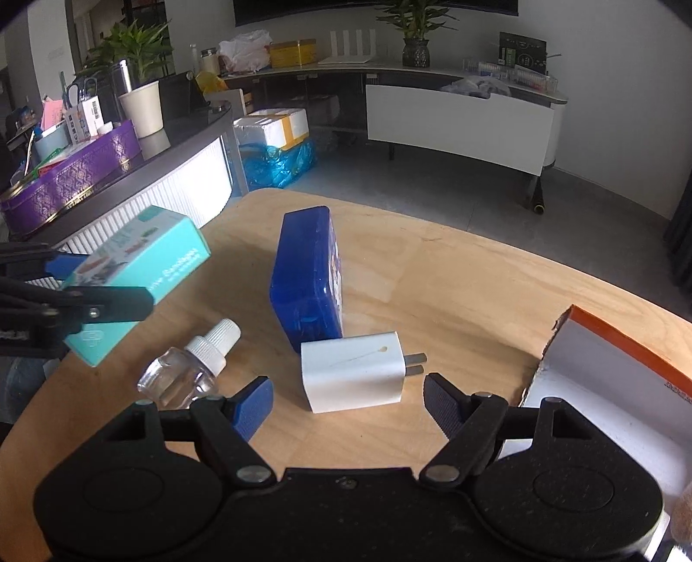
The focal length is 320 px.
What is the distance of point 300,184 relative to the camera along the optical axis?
119.7cm

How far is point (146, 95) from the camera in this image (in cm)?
43.4

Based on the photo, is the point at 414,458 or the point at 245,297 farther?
the point at 245,297

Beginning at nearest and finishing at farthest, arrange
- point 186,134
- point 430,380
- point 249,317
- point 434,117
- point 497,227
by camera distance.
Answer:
point 430,380, point 249,317, point 186,134, point 434,117, point 497,227

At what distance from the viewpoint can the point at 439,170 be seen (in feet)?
4.03

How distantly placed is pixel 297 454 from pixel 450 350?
0.376 feet

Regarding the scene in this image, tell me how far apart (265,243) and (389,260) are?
118 millimetres

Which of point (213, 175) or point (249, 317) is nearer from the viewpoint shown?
point (249, 317)

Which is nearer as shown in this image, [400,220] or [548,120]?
[400,220]

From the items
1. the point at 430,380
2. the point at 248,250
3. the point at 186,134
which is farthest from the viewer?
the point at 186,134

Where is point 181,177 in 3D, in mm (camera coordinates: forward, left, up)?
(497, 301, 227)

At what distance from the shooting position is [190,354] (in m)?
0.18

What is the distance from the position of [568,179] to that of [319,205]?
136.9 centimetres

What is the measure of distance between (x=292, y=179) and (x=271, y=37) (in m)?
0.90

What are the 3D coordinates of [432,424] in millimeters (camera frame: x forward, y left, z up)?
(168, -47, -68)

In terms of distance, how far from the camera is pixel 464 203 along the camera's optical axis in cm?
104.5

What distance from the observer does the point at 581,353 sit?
160 mm

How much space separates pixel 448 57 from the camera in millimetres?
985

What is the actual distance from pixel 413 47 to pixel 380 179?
0.56m

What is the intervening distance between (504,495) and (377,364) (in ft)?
0.35

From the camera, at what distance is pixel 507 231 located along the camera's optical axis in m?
0.93

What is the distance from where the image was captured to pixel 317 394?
157 millimetres

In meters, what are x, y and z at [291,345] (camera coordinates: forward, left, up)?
(0.194, 0.034, -0.026)
